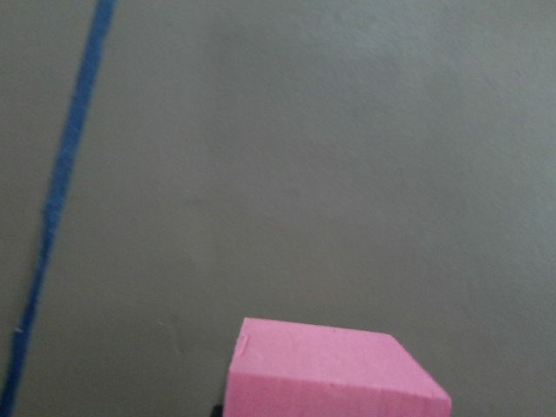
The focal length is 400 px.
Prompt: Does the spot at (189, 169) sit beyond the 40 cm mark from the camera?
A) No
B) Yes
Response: A)

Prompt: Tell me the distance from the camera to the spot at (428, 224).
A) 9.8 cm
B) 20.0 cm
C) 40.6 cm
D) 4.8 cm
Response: B)

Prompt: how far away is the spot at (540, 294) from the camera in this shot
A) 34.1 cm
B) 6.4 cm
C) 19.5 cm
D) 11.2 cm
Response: C)

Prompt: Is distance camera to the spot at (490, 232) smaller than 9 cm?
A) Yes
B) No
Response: B)

